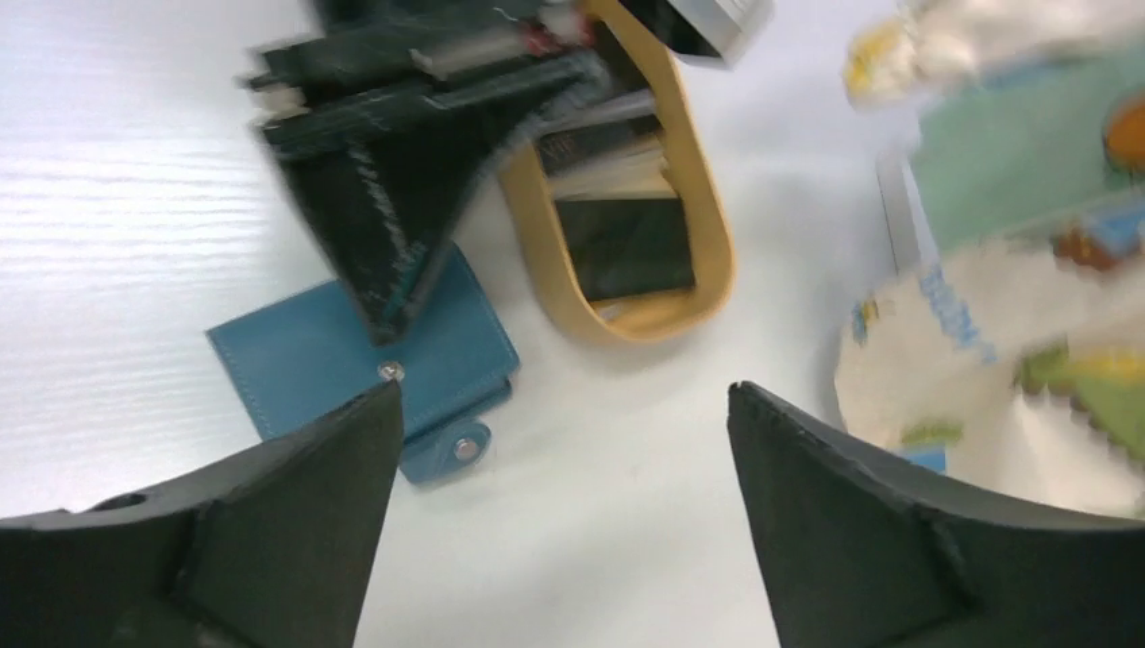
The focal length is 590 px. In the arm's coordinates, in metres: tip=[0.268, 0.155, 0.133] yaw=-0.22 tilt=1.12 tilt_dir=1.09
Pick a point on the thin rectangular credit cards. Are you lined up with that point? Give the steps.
Thin rectangular credit cards: at (621, 243)
Where the gripper would land, going straight down: (444, 404)
Error right in the picture ≈ 0.086 m
Error up in the picture ≈ 0.082 m
Picture right, in the arm's axes = (cos(yaw), sin(yaw)) = (cos(-0.22), sin(-0.22)) = (0.976, -0.218)
Picture up, in the arm's axes = (-sin(yaw), cos(yaw)) = (0.218, 0.976)
Move = error right × picture right + error up × picture up = 0.086 × (0.976, -0.218) + 0.082 × (0.218, 0.976) = (0.102, 0.061) m
Target = tip + move = (0.268, 0.155) + (0.102, 0.061) = (0.370, 0.216) m
Distance to move = √(0.102² + 0.061²) = 0.119 m
Lined up (within 0.02 m)? 0.119 ≥ 0.02, so no
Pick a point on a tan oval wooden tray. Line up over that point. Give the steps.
Tan oval wooden tray: at (709, 270)
Where the gripper would land, going straight down: (444, 404)
Error right in the picture ≈ 0.137 m
Error up in the picture ≈ 0.073 m
Picture right, in the arm's axes = (cos(yaw), sin(yaw)) = (cos(-0.22), sin(-0.22)) = (0.976, -0.218)
Picture up, in the arm's axes = (-sin(yaw), cos(yaw)) = (0.218, 0.976)
Move = error right × picture right + error up × picture up = 0.137 × (0.976, -0.218) + 0.073 × (0.218, 0.976) = (0.150, 0.041) m
Target = tip + move = (0.268, 0.155) + (0.150, 0.041) = (0.418, 0.196) m
Distance to move = √(0.150² + 0.041²) = 0.156 m
Lined up to begin with (within 0.02 m)? 0.156 ≥ 0.02, so no
